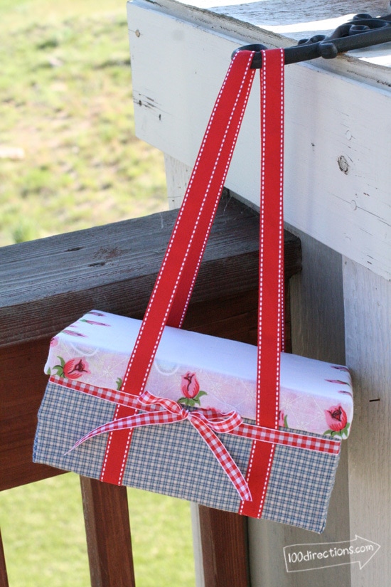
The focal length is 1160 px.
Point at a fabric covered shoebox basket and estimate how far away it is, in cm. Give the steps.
Position in the image: (197, 377)
Endpoints: (186, 498), (247, 53)
Size in pixels = √((247 − 186)² + (498 − 53)²) = 449 px
Real size ≈ 45.4 cm
Distance from the camera = focal length × real size / size in pixels = 1160 × 45.4 / 449 = 117.3 cm
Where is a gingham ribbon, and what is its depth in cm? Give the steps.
Position in the image: (212, 413)
Endpoints: (50, 379), (338, 450)
Size in pixels = √((338 − 50)² + (450 − 379)²) = 297 px
Real size ≈ 29.7 cm
Distance from the camera = focal length × real size / size in pixels = 1160 × 29.7 / 297 = 116.0 cm
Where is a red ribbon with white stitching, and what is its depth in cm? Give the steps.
Position in the image: (193, 252)
Endpoints: (242, 511), (249, 53)
Size in pixels = √((249 − 242)² + (511 − 53)²) = 458 px
Real size ≈ 46.1 cm
Distance from the camera = focal length × real size / size in pixels = 1160 × 46.1 / 458 = 116.8 cm
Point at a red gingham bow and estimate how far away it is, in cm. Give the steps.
Position in the image: (195, 419)
Endpoints: (99, 426), (247, 483)
Size in pixels = √((247 − 99)² + (483 − 426)²) = 159 px
Real size ≈ 15.9 cm
Distance from the camera = focal length × real size / size in pixels = 1160 × 15.9 / 159 = 116.0 cm
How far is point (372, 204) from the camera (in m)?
1.110
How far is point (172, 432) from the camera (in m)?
1.187
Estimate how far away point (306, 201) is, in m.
1.206
